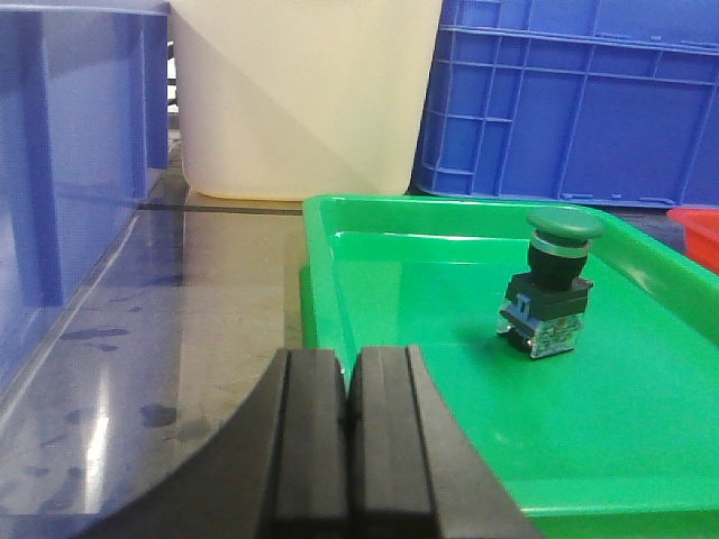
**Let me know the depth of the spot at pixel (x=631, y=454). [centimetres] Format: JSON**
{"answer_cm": 23.5}

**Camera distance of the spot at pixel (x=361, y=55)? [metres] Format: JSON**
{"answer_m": 0.473}

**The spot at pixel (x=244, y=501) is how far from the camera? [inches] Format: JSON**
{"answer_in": 2.4}

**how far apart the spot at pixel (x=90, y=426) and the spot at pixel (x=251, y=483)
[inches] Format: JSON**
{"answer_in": 7.5}

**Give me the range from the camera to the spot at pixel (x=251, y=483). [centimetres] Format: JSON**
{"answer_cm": 6.5}

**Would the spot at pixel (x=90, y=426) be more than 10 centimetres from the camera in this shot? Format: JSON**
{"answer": true}

